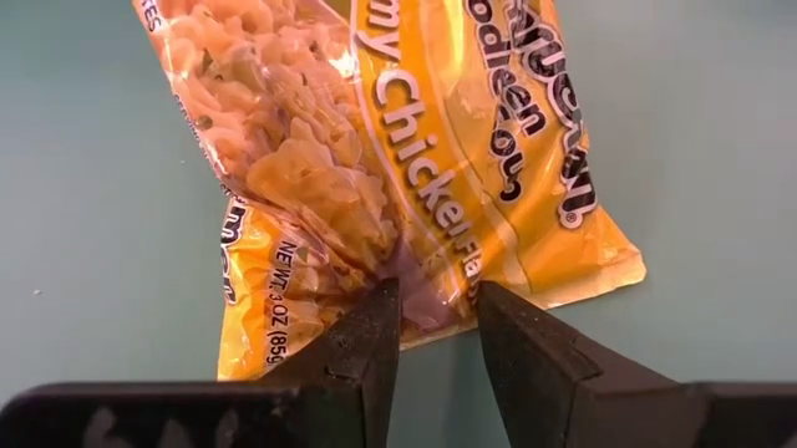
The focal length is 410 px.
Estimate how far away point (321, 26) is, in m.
0.08
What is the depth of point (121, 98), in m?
0.12
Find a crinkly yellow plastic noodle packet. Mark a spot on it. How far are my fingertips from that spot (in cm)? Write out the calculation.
Where the fingertips would meet: pixel (439, 298), depth ≈ 11.0 cm
Crinkly yellow plastic noodle packet: pixel (382, 112), depth ≈ 8.7 cm
Ahead = object depth − fingertip depth = 8.7 − 11.0 = -2.3 cm
Right of the fingertips ≈ -1.4 cm
Down from the fingertips ≈ -4.4 cm
Straight-line distance = √(ahead² + right² + down²) = √((-2.3)² + (-1.4)² + (-4.4)²) = 5.2 cm
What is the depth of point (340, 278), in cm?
9.0
